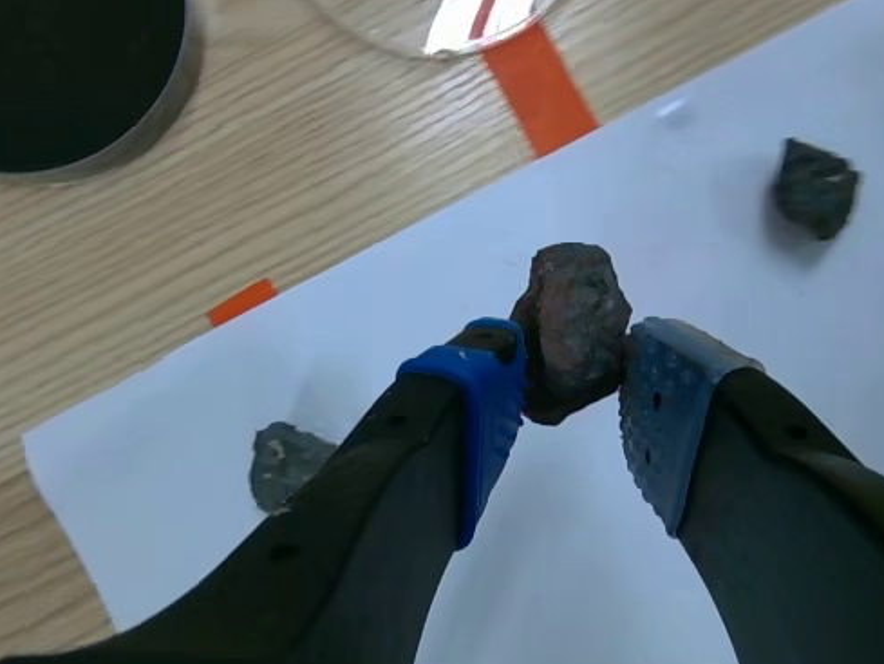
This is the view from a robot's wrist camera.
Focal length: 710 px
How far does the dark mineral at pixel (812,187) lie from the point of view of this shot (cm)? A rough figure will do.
about 18 cm
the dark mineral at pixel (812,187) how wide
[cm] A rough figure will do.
about 2 cm
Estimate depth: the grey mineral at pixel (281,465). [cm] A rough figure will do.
about 17 cm
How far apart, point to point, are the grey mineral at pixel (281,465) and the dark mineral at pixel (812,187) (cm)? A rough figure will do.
about 15 cm
